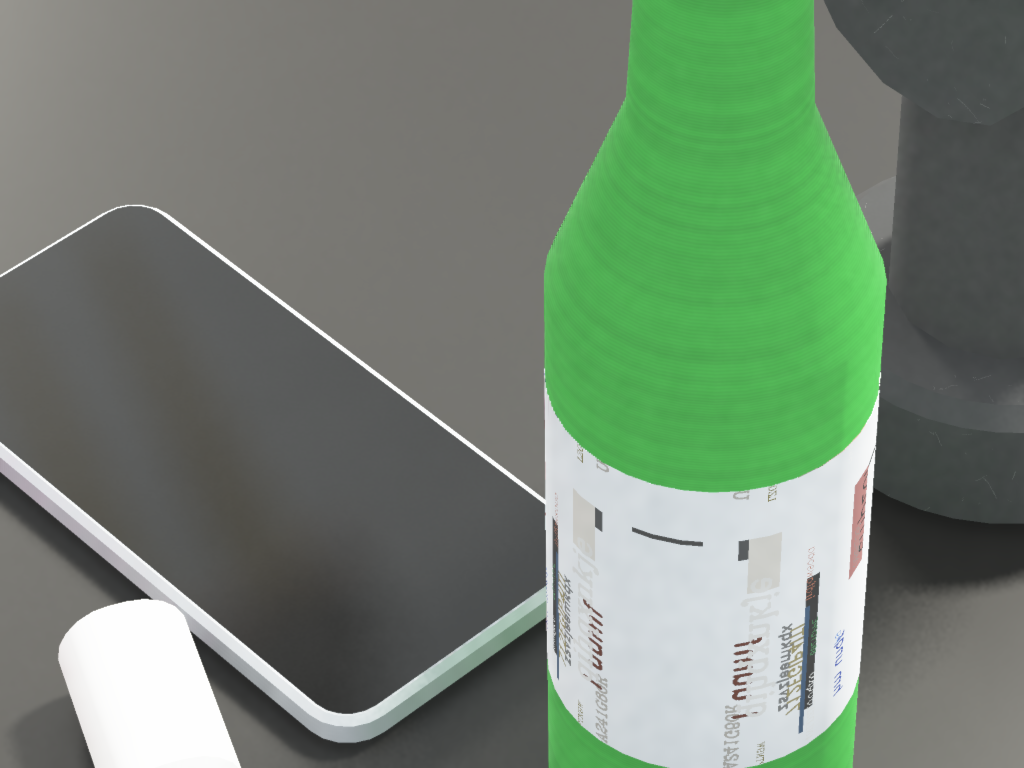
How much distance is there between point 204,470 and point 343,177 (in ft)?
0.346

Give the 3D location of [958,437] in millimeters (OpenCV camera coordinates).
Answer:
(92, 11, 848)

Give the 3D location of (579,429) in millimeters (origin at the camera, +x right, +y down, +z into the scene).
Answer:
(12, 8, 723)

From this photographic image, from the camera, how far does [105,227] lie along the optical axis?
3.039ft

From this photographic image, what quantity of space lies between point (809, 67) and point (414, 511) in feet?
0.688

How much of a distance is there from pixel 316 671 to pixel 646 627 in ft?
0.353

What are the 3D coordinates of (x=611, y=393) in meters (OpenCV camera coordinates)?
(0.017, 0.002, 0.709)

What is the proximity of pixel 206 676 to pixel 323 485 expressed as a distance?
6.4cm

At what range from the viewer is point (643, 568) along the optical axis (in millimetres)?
735

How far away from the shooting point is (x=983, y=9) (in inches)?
30.50

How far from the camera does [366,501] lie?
86.4cm

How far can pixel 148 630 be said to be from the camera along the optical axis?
2.689 feet

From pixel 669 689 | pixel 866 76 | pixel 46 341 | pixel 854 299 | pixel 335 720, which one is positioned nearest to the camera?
pixel 854 299

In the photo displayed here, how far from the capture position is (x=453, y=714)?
0.833 m

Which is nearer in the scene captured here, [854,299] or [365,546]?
[854,299]

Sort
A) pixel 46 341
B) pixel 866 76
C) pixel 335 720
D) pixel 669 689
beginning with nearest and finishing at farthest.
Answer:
pixel 669 689, pixel 335 720, pixel 46 341, pixel 866 76

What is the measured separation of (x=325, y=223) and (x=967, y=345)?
163 millimetres

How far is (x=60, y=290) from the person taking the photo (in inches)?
35.89

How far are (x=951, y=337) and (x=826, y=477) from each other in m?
0.138

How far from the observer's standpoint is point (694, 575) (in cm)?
73.2

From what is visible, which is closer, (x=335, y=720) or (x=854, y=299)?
(x=854, y=299)

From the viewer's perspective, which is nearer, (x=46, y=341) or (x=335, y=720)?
(x=335, y=720)

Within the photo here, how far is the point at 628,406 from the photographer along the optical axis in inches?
27.89
